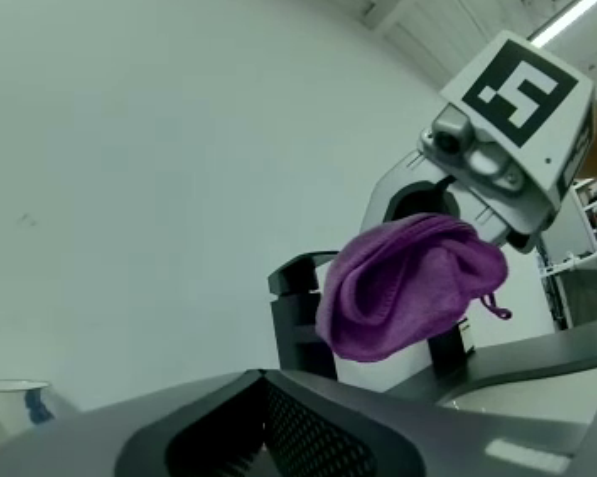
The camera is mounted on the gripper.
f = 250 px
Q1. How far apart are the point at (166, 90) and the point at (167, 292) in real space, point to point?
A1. about 0.327 m

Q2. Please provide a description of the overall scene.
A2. A purple cloth with a small loop hangs in the air beside a robot gripper that bears a black and white square marker. Dark gripper fingers appear at the bottom of the view, and a white cup-like object with blue markings is partly visible at the lower left. A plain pale wall fills much of the background, with shelving at the right edge.

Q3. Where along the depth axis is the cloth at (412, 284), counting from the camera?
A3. about 0.130 m

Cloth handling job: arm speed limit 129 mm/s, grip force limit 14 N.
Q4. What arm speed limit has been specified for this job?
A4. 129 mm/s

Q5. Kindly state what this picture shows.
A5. The picture shows a purple cloth held up by a robot gripper in front of a pale wall, as seen from another gripper's camera.

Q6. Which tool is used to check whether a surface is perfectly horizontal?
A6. A spirit level

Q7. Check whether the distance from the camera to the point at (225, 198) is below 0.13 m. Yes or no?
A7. no

